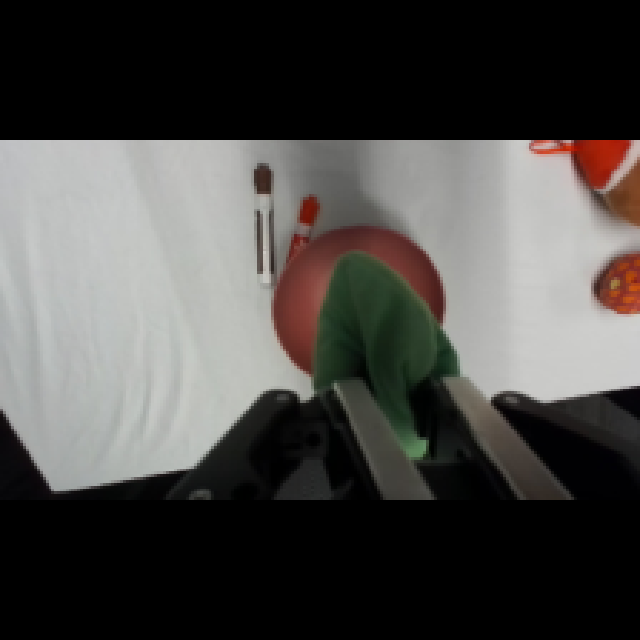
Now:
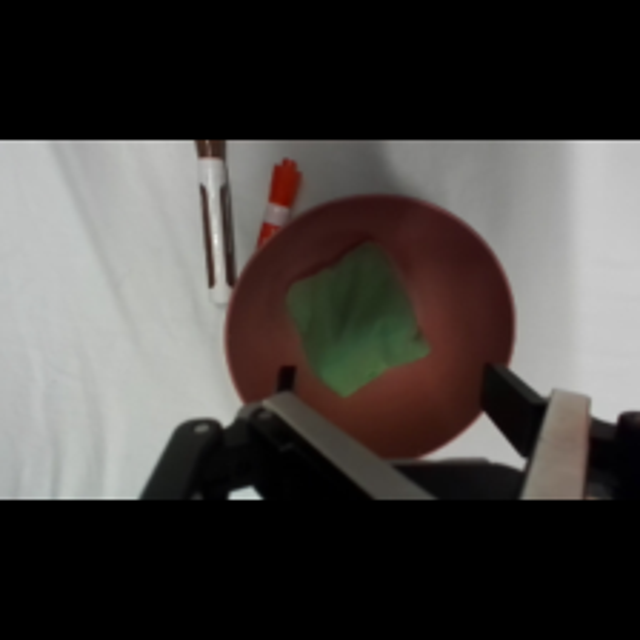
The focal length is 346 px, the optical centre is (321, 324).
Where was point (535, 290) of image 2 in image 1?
[468, 281]
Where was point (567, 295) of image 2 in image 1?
[489, 286]
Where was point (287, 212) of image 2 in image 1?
[309, 228]
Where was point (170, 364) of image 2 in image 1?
[228, 323]
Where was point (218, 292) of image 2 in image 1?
[264, 277]
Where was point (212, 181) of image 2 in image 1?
[264, 208]
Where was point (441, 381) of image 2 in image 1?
hidden
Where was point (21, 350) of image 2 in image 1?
[132, 311]
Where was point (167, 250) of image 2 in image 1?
[231, 249]
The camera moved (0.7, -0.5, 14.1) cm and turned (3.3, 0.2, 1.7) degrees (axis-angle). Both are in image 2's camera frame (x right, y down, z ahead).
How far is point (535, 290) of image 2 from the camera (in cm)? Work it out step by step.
Same point in image 1: (468, 281)
Lens distortion: small
Without the rotation = (468, 281) rotated by (-3.3, -0.2, -1.7) degrees = (465, 297)
Shift in x = 465 - 535 = -70 px
Pixels from centre = 465 - 321 = 144 px
Depth = (focal length * move right - pixels from centre * move ahead) / shift = (346 * 0.7 - 144 * 14.1) / (-70) = (242.2 - 2030.4) / (-70) = -1788.2 / (-70) = 25.5 cm
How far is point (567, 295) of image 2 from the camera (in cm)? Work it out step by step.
Same point in image 1: (489, 286)
Lens distortion: small
Without the rotation = (489, 286) rotated by (-3.3, -0.2, -1.7) degrees = (486, 301)
Shift in x = 486 - 567 = -81 px
Pixels from centre = 486 - 321 = 165 px
Depth = (focal length * move right - pixels from centre * move ahead) / shift = (346 * 0.7 - 165 * 14.1) / (-81) = (242.2 - 2326.5) / (-81) = -2084.3 / (-81) = 25.7 cm
